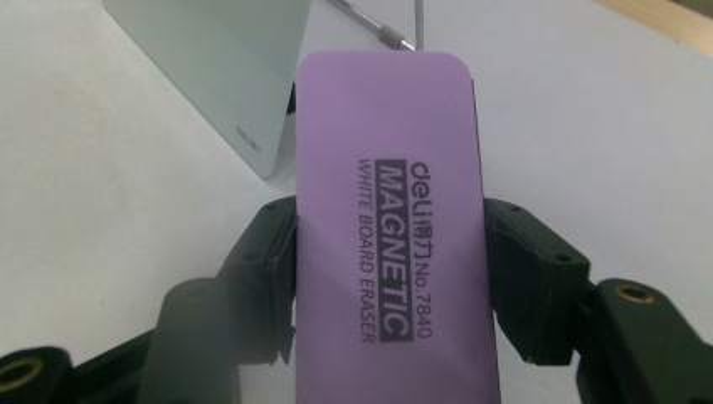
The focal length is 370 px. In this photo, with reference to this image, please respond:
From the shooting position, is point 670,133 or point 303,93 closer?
point 303,93

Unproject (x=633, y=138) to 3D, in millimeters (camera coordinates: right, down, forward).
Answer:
(173, -40, 225)

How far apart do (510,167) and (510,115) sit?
43mm

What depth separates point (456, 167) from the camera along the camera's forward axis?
0.307 ft

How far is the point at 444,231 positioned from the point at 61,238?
0.184 m

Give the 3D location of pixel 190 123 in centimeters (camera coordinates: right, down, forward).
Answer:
(-9.7, -4.7, 21.6)

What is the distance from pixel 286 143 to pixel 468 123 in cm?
13.5

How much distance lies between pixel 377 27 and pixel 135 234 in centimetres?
20.9

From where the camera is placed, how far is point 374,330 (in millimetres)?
87

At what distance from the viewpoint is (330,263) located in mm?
90

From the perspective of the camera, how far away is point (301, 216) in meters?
0.092

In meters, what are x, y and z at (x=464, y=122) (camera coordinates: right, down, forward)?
(0.029, -0.021, 0.096)

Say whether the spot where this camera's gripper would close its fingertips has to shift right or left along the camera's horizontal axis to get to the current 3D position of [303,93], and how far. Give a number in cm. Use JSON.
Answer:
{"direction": "left", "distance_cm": 2.3}

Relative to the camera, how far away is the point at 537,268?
0.072 meters

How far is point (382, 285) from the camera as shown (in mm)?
89

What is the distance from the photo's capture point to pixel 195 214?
184 mm

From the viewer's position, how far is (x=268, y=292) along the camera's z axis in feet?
0.237

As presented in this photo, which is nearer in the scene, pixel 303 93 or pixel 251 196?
pixel 303 93

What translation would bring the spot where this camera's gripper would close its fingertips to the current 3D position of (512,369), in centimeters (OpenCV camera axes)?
(5.7, 6.2, 4.1)

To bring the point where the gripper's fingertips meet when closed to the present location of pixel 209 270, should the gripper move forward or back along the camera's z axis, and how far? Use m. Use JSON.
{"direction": "forward", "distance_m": 0.057}

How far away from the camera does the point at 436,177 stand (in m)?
0.093

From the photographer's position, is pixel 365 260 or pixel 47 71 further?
pixel 47 71

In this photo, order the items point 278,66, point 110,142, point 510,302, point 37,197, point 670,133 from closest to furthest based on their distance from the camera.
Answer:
point 510,302, point 278,66, point 37,197, point 110,142, point 670,133

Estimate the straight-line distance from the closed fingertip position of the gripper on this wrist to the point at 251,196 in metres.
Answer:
0.102

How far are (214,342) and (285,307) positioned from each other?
2.5cm

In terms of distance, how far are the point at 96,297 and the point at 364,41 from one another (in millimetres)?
226

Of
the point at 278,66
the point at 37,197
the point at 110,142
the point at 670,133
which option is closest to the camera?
the point at 278,66
